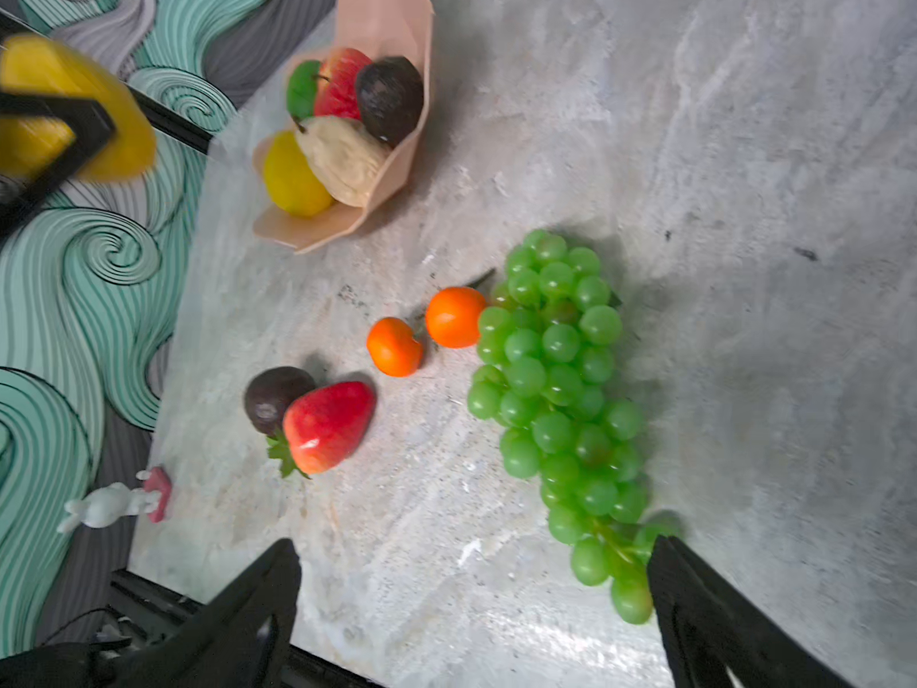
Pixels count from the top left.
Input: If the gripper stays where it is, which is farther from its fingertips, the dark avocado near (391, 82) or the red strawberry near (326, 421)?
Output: the dark avocado
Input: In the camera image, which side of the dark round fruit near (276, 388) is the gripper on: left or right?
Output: right
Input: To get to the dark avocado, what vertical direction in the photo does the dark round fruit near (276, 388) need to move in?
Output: up
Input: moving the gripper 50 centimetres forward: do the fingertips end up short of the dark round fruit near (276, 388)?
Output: no
